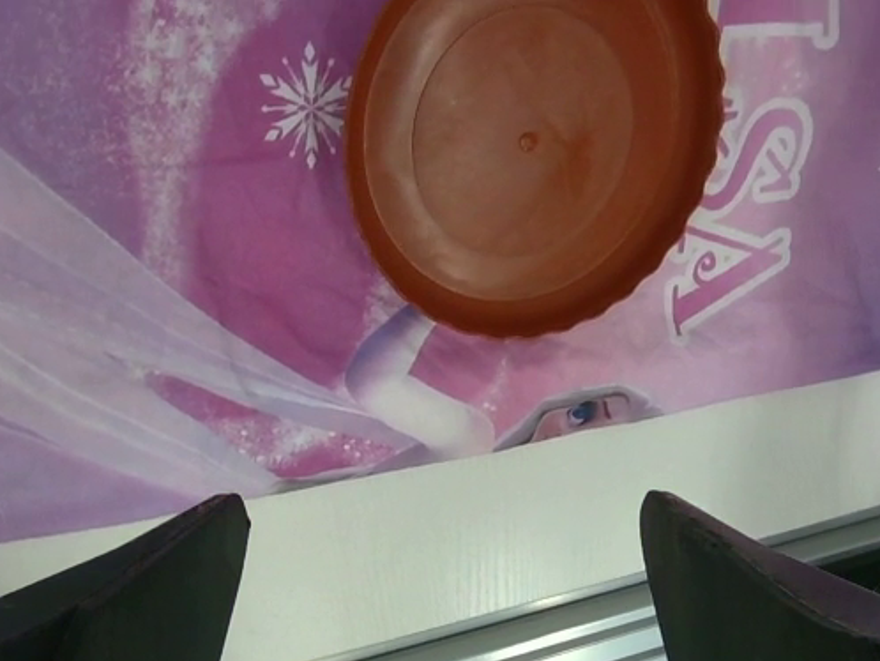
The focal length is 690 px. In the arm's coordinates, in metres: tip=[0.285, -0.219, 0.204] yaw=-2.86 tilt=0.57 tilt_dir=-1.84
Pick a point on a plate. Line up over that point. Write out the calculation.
Plate: at (531, 131)
Where the gripper would land: (317, 314)
Error right in the image ≈ 0.099 m
Error up in the image ≈ 0.075 m
Image right, in the arm's axes = (cos(yaw), sin(yaw)) = (cos(-2.86), sin(-2.86)) = (-0.961, -0.278)
Image up, in the arm's axes = (-sin(yaw), cos(yaw)) = (0.278, -0.961)
Move = error right · image right + error up · image up = 0.099 · (-0.961, -0.278) + 0.075 · (0.278, -0.961) = (-0.074, -0.100) m
Target = tip + move = (0.285, -0.219) + (-0.074, -0.100) = (0.211, -0.319) m
Length of the move = √((-0.074)² + (-0.100)²) = 0.124 m
Lined up already (within 0.02 m)? 0.124 ≥ 0.02, so no
